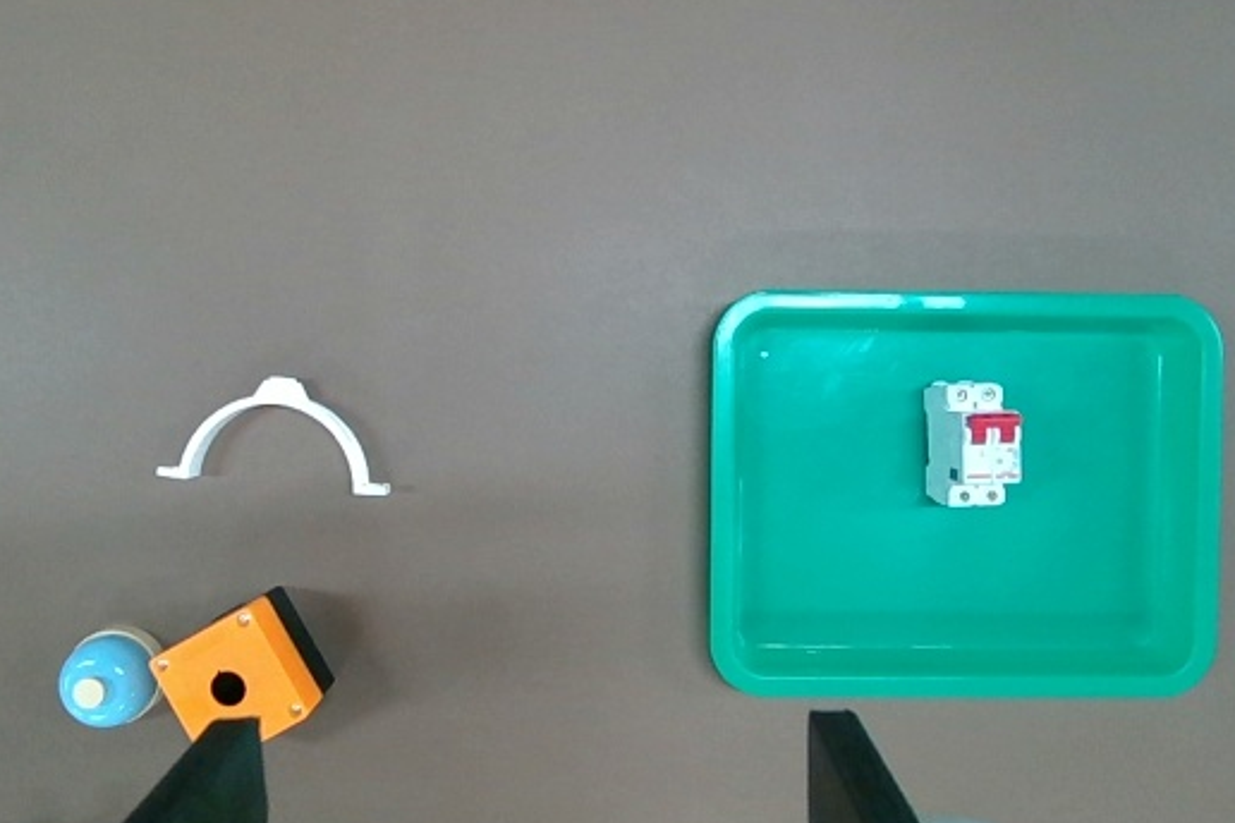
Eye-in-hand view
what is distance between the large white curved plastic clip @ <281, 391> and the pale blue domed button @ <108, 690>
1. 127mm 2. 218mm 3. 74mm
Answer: 2
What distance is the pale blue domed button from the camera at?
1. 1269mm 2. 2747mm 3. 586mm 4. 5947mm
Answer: 3
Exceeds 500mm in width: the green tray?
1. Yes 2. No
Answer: 2
